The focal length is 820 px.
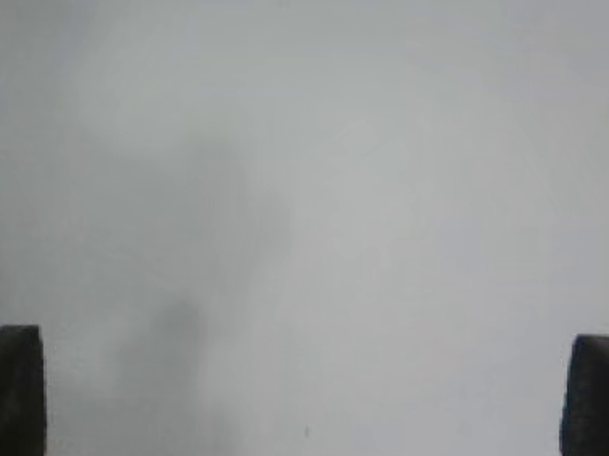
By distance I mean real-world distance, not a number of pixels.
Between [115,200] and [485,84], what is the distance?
0.167m

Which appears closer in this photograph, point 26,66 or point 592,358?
point 592,358

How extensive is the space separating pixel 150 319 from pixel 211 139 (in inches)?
3.14

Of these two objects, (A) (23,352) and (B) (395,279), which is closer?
(A) (23,352)

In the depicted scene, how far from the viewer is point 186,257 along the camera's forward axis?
334 mm

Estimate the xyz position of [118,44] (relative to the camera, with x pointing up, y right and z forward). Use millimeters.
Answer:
(81, -82, 362)

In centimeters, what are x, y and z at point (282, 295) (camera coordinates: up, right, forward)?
(-2.7, -0.9, 33.0)

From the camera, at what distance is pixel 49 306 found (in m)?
0.326

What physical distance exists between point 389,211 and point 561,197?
2.84 inches

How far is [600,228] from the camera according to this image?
337 millimetres

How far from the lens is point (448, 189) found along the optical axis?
345 mm

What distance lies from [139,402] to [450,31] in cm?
20.5

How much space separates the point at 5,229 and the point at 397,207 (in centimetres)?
15.9

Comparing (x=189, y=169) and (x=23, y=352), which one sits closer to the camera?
(x=23, y=352)

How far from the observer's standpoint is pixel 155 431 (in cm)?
31.0

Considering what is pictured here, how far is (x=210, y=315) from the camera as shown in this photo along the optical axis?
1.072 feet

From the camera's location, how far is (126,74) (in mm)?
357

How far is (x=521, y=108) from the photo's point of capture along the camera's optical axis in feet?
1.168

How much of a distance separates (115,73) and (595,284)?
0.219 meters

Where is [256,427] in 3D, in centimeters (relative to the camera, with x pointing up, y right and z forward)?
(-7.3, -1.7, 31.1)

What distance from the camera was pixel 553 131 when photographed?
0.353 m
